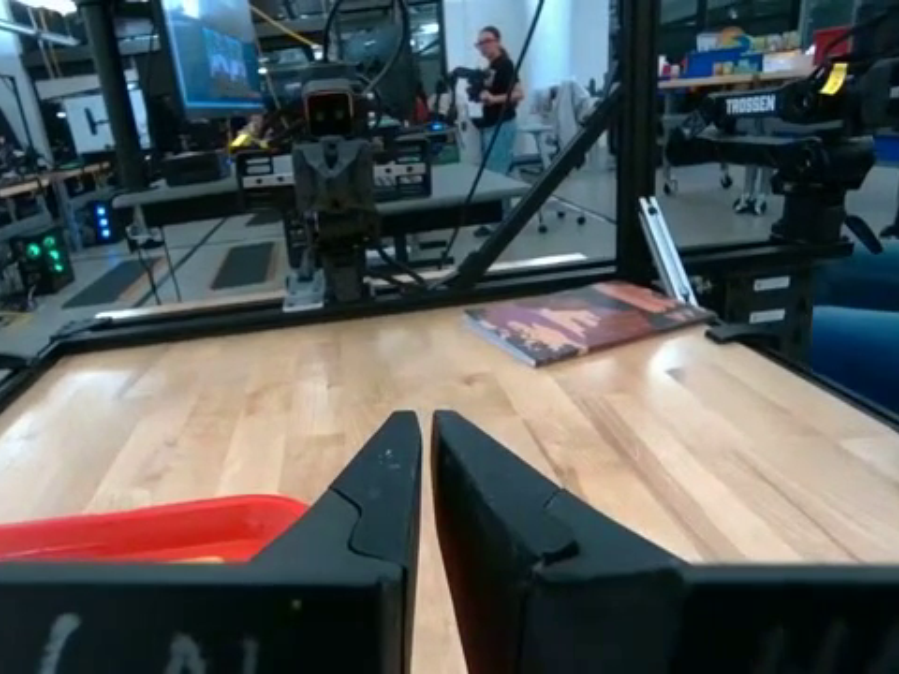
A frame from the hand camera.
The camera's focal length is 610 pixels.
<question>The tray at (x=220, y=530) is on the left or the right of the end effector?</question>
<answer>left</answer>
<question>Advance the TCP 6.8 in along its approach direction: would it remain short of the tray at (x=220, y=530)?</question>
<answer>yes</answer>
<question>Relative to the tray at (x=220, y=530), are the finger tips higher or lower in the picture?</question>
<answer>higher</answer>
